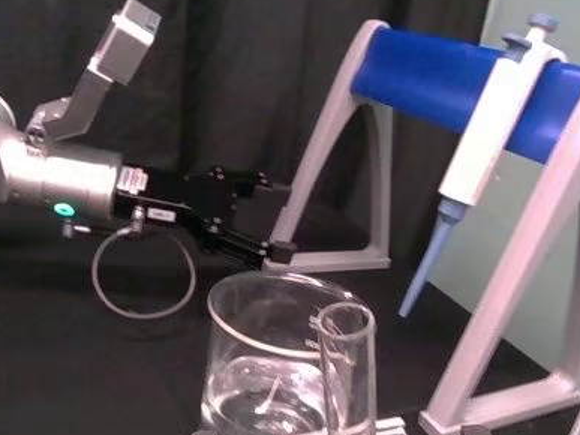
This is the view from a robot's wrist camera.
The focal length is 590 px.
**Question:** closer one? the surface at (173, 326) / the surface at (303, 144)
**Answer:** the surface at (173, 326)

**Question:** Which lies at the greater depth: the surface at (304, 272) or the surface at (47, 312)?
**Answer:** the surface at (304, 272)

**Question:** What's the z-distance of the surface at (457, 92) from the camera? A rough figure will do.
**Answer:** 484 mm

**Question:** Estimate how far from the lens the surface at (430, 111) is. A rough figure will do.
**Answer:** 506 mm

